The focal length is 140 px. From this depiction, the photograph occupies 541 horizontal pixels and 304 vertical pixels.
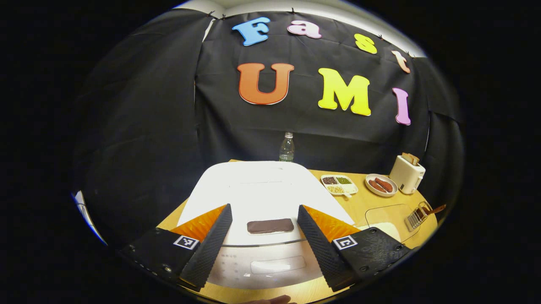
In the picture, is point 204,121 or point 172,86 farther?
point 204,121

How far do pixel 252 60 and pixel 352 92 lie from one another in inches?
23.61

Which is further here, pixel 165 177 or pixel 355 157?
pixel 355 157

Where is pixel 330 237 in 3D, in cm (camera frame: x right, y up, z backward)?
(4.8, -7.4, -8.1)

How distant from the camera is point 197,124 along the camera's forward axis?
0.73 m

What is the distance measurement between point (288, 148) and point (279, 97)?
1.110 ft

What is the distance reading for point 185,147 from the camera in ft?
2.27

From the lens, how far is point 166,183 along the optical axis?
1.948ft

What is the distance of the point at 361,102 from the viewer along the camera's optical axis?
587 mm

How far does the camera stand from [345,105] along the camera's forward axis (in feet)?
2.01

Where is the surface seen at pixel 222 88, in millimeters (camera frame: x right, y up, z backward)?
(-269, 431, -640)

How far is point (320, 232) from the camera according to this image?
0.295 feet

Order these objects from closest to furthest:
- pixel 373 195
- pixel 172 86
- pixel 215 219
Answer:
pixel 215 219 → pixel 373 195 → pixel 172 86

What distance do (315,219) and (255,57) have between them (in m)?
0.84

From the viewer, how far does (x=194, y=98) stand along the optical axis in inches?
26.12

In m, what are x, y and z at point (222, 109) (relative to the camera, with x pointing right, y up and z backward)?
(-0.268, 0.292, -0.680)

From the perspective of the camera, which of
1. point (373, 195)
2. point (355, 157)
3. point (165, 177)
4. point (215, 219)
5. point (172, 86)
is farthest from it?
point (355, 157)

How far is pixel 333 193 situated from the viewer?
1.502ft

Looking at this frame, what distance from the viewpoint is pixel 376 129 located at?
2.035 ft

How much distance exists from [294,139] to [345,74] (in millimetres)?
546

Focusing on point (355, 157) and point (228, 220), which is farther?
point (355, 157)

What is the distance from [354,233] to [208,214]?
137 millimetres

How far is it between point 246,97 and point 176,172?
0.64m
